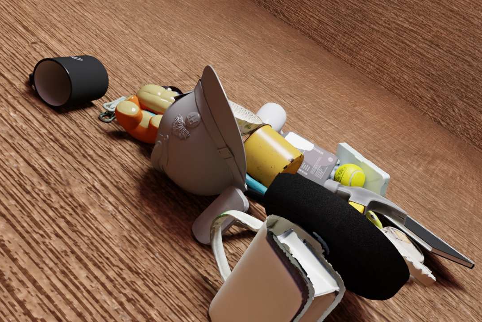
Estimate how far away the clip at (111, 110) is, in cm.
73.0
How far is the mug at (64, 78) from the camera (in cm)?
68.9
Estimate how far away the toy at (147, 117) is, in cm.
73.9
